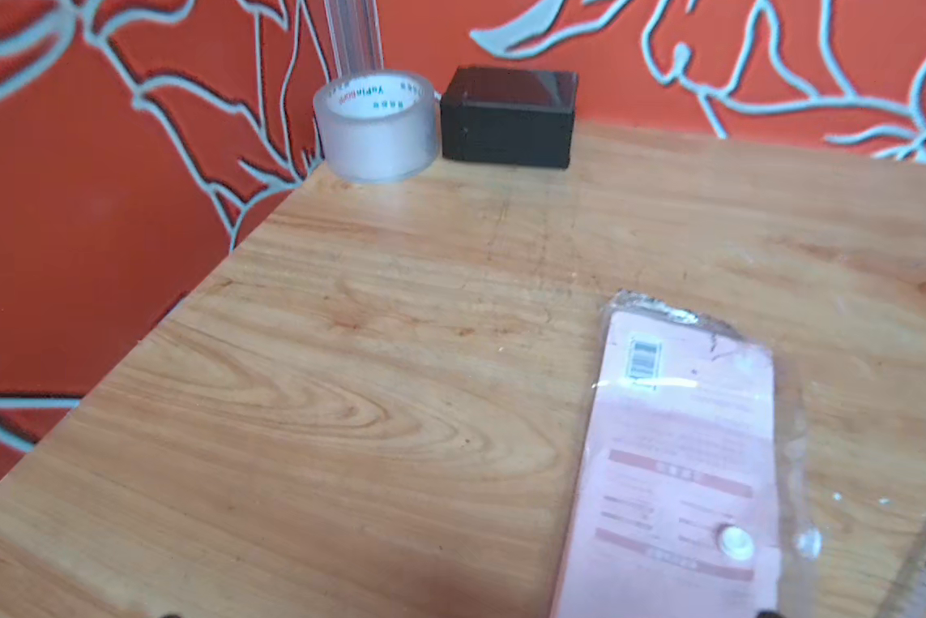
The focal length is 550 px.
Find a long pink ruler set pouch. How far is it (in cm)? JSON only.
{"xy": [672, 535], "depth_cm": 21.5}
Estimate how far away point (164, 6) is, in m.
0.34
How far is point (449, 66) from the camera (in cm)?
49.6
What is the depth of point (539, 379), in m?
0.28
